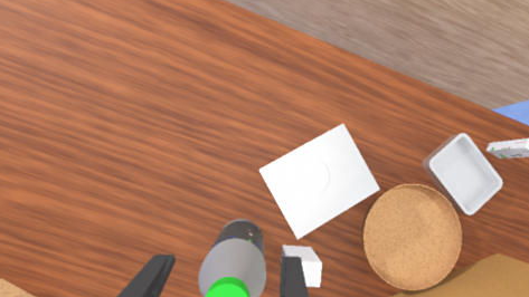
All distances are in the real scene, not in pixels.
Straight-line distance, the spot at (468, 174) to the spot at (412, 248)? 13.0cm
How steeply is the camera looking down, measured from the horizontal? 86 deg
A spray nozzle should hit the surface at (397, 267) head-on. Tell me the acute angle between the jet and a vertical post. 0 deg
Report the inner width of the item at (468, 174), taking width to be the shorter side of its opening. 6.3cm
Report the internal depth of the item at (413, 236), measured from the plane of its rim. 2.1cm
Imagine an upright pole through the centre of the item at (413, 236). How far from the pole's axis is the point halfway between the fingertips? 21.4cm
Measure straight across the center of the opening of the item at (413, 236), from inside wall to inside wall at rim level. 12.9cm
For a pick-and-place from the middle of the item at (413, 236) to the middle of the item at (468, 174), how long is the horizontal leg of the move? 11.3cm
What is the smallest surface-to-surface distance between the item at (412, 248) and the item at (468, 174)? 1.2cm
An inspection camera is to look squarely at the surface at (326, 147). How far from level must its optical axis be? 90 deg
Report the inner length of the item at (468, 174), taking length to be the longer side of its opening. 8.4cm
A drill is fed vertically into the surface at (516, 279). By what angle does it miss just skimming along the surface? 0 deg
